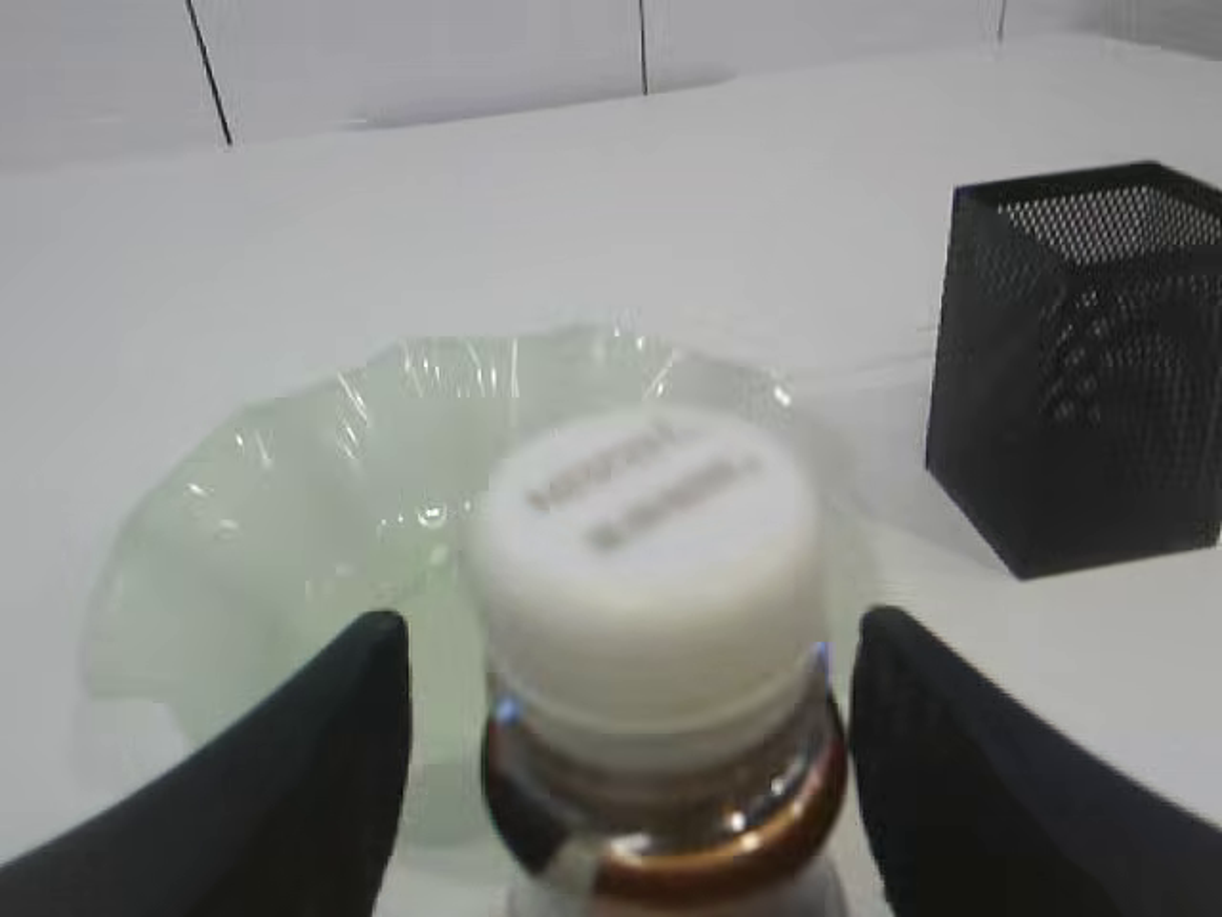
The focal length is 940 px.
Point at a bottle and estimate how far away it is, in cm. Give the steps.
Location: (663, 736)
Edges: (489, 677), (825, 656)
Size in the image = √((825 - 489)² + (677 - 656)²) = 337 px
Real size ≈ 2.9 cm
Distance = focal length × real size / size in the image = 940 × 2.9 / 337 = 8.1 cm
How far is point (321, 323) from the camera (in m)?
0.534
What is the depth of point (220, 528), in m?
0.305
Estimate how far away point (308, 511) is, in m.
0.327
